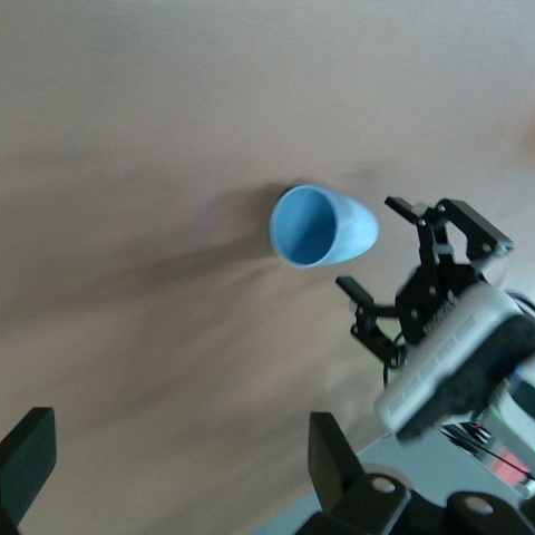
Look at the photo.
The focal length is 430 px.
Prompt: Side of the light-blue cup at (321, 227) with respect to the end effector: left or right? Reply in plain English.
Response: That's right.

Prompt: Determine the vertical component, in the gripper camera image, of the light-blue cup at (321, 227)'s offset from the gripper's pointing line. [inches] Reply in plain English.
Response: Jog 3.3 in up.

Prompt: What forward distance along the gripper's axis separates the fingertips from the light-blue cup at (321, 227) in inches? Reply in plain English.
Response: Looks like 11.2 in.

